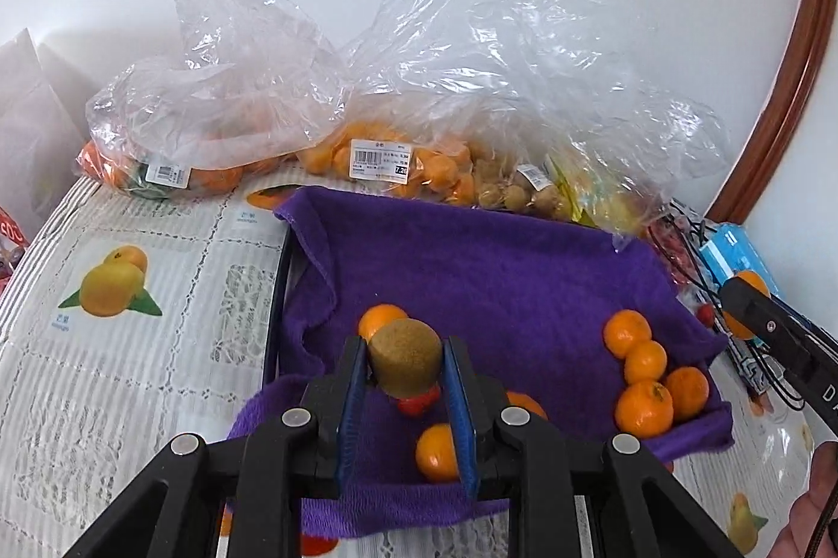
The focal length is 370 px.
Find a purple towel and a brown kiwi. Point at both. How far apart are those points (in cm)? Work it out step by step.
Purple towel: at (528, 289), depth ≈ 28.8 cm
Brown kiwi: at (404, 349), depth ≈ 10.9 cm
Offset across the image ≈ 10.1 cm
Depth offset = 28.8 - 10.9 = 17.9 cm
Straight-line distance = √(offset across the image² + depth offset²) = √(10.1² + 17.9²) = 20.6 cm
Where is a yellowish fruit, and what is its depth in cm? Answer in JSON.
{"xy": [130, 254], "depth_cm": 22.4}
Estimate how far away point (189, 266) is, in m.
0.232
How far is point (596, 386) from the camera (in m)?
0.230
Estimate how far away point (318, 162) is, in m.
0.333
